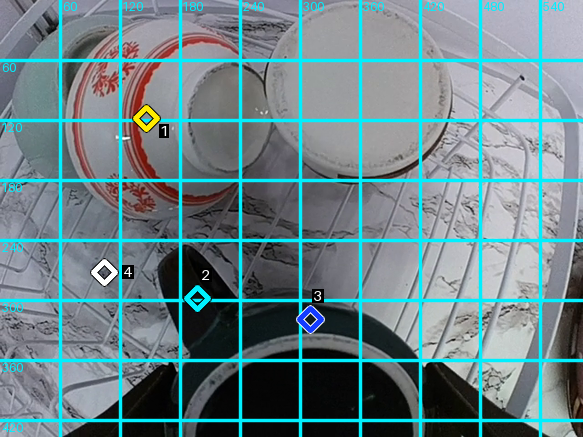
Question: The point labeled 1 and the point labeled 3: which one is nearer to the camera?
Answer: The point labeled 3.

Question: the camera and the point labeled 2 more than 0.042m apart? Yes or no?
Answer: Yes.

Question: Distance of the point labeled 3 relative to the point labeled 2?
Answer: Approx. 0.037m.

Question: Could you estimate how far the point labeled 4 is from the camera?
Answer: Approx. 0.188m.

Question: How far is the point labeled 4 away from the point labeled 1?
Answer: Approx. 0.137m.

